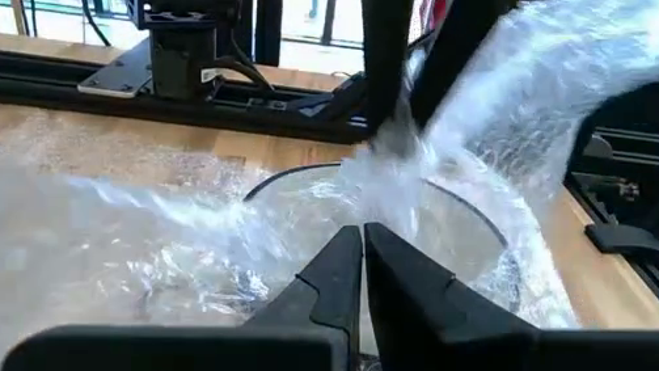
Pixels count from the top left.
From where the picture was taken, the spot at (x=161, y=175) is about 0.313 m away.
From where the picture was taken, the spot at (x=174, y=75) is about 0.367 m away.
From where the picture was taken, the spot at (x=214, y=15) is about 0.345 m away.
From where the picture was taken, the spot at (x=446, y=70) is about 0.105 m away.
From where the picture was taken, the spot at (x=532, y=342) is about 0.037 m away.
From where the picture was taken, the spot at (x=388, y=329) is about 0.082 m away.
